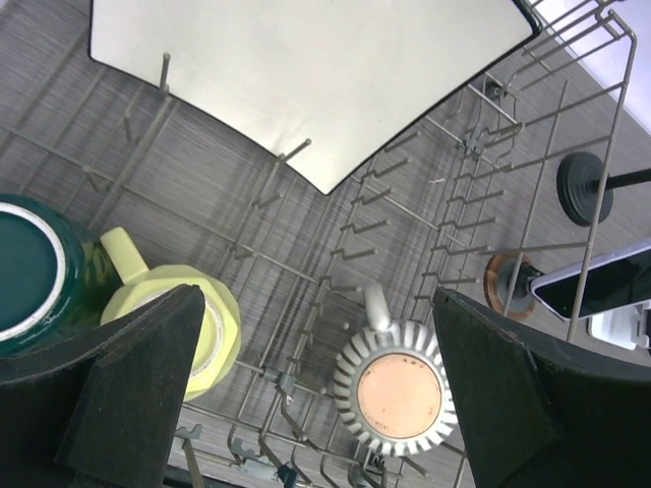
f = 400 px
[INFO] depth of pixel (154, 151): 34.5 cm
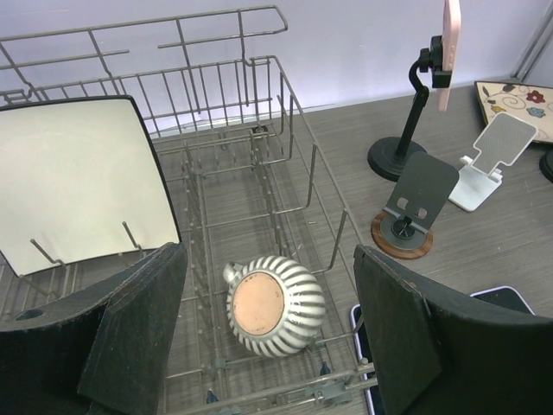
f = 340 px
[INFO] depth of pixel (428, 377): 7.8 cm
